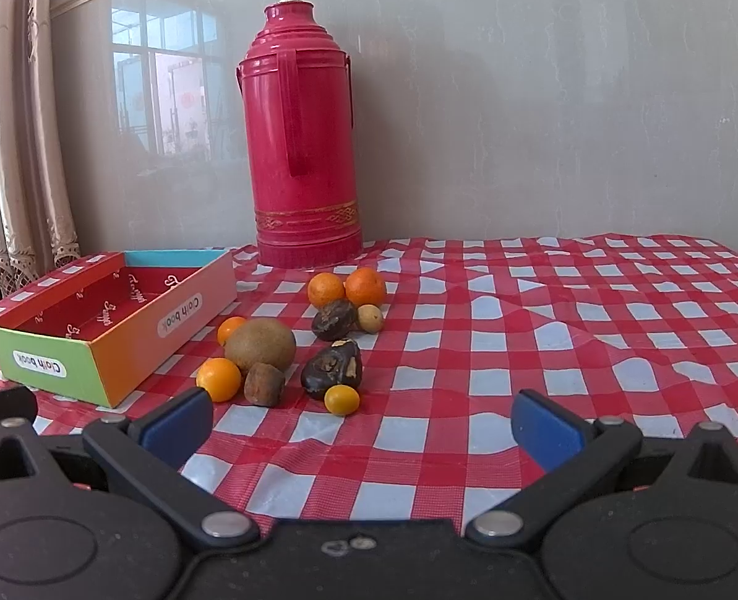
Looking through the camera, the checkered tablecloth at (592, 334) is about 32.1cm away.
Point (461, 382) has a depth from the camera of 30.2cm.
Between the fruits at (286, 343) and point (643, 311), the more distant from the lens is point (643, 311).
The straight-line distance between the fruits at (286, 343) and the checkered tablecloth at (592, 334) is 22.7cm.
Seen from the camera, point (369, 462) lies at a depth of 23.5cm.
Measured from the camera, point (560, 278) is 45.8cm away.
